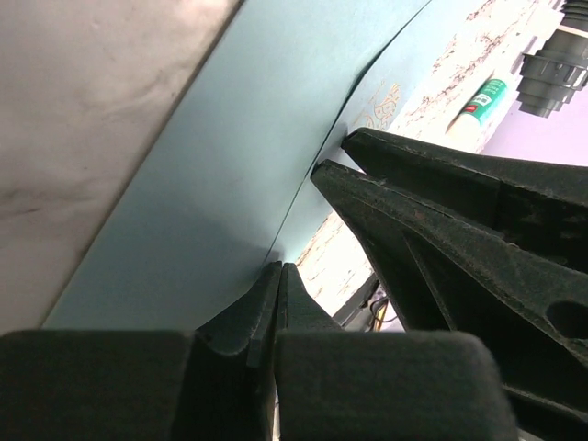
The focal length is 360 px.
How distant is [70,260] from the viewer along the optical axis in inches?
2.63

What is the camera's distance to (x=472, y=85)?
0.875 feet

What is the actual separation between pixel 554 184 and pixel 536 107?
1.187ft

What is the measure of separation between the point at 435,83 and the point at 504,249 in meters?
0.13

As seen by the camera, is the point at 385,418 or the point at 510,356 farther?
the point at 510,356

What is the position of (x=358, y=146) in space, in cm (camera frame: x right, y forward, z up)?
(2.1, 12.6, 2.7)

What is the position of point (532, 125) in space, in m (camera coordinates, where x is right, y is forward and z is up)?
(0.426, 0.645, 0.180)

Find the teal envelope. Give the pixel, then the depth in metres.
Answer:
(231,165), 0.087 metres

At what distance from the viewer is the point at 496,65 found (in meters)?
0.29

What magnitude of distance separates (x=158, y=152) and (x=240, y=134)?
0.069 feet

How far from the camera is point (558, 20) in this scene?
11.03 inches

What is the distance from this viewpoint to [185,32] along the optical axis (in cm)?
5.8

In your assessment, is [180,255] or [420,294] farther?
[420,294]

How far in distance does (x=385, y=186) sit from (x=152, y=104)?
69 mm

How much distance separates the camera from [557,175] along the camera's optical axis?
0.10 metres

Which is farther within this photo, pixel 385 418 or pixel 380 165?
pixel 380 165

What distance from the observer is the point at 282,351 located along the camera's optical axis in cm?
3.2

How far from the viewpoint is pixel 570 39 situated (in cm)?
34.6
